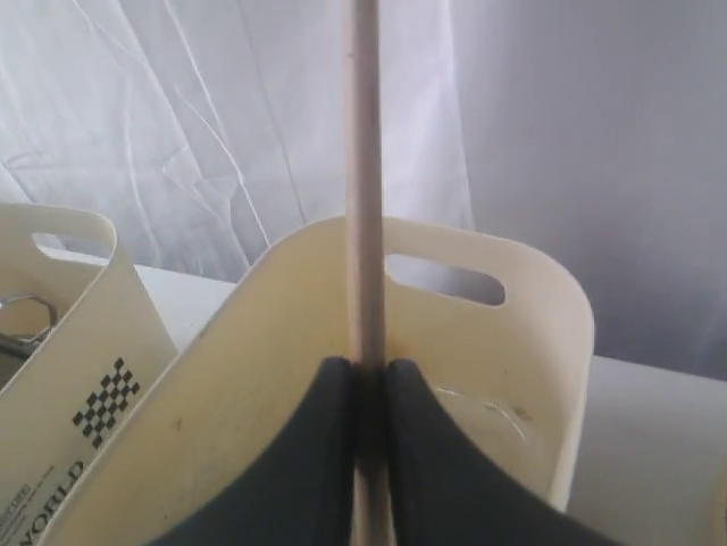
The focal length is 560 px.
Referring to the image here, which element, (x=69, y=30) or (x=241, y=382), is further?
(x=69, y=30)

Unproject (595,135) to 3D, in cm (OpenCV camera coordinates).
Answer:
(14.4, -7.0, 34.8)

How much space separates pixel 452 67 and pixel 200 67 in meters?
0.215

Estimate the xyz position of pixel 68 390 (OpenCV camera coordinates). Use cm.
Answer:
(-17.2, 8.3, 33.2)

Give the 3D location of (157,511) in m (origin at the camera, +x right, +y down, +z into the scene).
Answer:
(-0.100, 0.128, 0.276)

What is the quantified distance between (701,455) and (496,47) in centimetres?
27.7

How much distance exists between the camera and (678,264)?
0.387m

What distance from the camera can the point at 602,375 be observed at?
40.1 centimetres

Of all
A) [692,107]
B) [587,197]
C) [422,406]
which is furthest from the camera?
[587,197]

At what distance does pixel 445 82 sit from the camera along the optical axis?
36.5cm

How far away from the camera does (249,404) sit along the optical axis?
332mm

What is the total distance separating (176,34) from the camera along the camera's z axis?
0.445m

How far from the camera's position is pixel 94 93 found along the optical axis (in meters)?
0.521

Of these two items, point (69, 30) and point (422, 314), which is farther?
point (69, 30)

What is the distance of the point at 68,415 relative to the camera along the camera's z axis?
0.337 m

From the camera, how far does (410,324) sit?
0.380 metres

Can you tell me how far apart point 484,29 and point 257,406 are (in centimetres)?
26.1

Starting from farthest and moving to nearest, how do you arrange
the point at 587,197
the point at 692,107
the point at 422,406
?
the point at 587,197 → the point at 692,107 → the point at 422,406

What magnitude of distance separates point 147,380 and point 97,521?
6.41 inches

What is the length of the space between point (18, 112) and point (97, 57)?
0.145 m

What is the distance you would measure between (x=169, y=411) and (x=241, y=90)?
269 mm

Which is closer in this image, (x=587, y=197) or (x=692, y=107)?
(x=692, y=107)

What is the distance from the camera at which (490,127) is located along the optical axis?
372 millimetres
